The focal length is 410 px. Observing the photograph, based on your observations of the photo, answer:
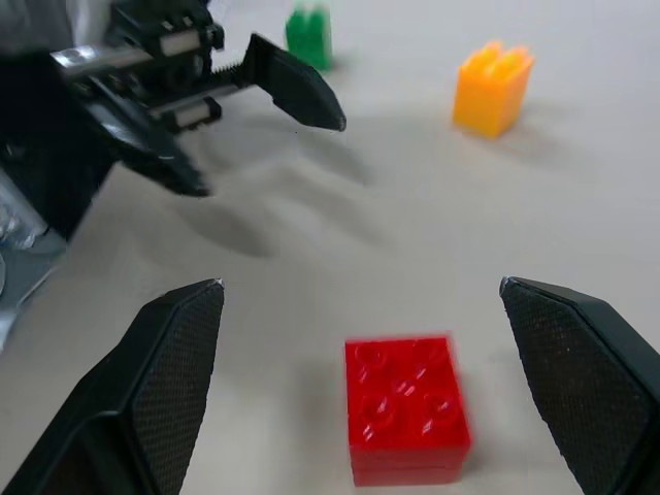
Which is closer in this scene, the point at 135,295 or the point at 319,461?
the point at 319,461

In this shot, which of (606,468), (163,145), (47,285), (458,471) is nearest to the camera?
(606,468)

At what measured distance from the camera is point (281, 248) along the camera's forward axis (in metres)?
0.195

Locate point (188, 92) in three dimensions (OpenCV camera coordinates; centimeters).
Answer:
(-7.3, -8.1, 21.1)

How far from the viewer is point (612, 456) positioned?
64 millimetres

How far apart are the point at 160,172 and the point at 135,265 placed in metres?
0.062

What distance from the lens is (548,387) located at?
0.081m

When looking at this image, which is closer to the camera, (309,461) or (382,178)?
(309,461)

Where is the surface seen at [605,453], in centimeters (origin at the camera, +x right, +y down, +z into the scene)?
(4.4, 3.3, 6.5)

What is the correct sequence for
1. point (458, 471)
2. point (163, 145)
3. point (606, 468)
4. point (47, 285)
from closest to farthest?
point (606, 468), point (458, 471), point (163, 145), point (47, 285)

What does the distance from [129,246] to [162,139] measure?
0.073m

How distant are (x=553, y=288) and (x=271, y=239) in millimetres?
136

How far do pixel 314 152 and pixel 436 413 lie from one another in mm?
177

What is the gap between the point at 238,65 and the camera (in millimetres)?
222

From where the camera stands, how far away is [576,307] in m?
0.074

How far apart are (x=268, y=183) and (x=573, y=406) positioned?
0.187 meters

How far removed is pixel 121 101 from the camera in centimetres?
16.4

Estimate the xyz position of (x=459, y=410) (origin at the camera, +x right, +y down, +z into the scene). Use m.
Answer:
(0.034, 0.043, 0.107)

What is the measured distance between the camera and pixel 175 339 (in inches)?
2.82

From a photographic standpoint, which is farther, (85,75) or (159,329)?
(85,75)

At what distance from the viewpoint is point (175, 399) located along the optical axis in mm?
70

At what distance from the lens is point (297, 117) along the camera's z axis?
207 mm

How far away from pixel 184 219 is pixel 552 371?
7.25 inches
